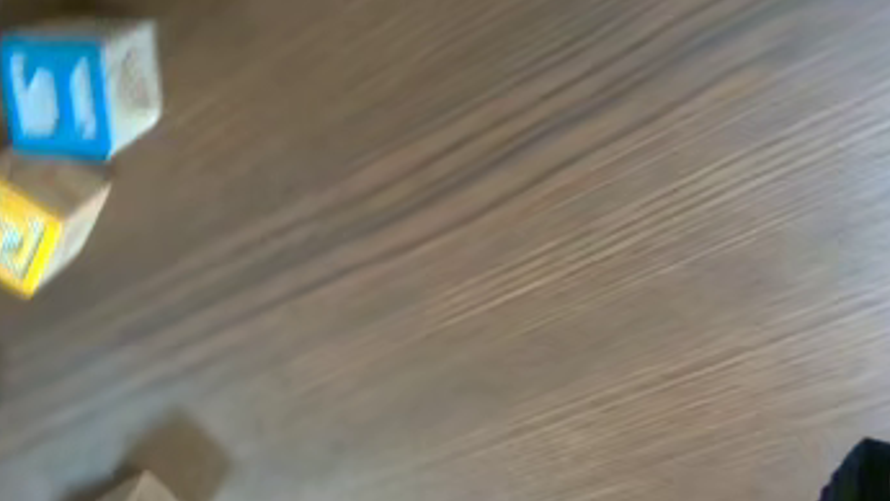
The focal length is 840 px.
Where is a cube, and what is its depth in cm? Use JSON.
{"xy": [76, 63], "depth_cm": 21.3}
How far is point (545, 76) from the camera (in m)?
0.218
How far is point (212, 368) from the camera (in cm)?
28.4
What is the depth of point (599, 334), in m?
0.245
